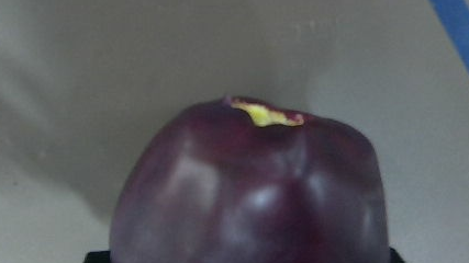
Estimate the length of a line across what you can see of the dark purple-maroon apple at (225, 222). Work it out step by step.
Actual span ~ 7.2 cm
Edges: (112, 222), (386, 222)
Span in pixels = 386 - 112 = 274 px
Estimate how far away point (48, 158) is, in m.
0.163
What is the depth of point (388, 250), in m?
0.134
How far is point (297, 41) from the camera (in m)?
0.160
